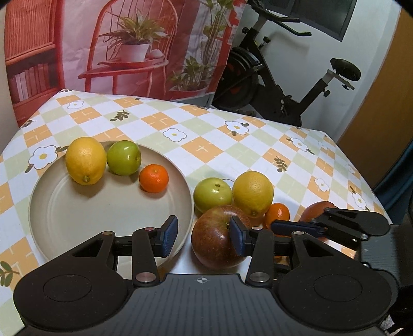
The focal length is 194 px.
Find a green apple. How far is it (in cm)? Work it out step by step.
Location: (123, 157)
Opposite edges: (124, 139), (124, 176)
Span in pixels = 176 − 139 = 37 px
Physical span ≈ 4.6 cm
Distance from the camera = focal length × physical span / span in pixels = 194 × 4.6 / 37 = 24.1 cm
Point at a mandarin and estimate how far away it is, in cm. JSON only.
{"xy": [277, 213], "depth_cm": 23.6}
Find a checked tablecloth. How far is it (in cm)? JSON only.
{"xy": [206, 144], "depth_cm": 35.0}
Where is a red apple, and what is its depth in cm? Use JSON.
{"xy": [214, 240], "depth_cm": 15.2}
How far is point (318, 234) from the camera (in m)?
0.173
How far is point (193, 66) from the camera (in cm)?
98.4
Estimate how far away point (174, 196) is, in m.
0.240
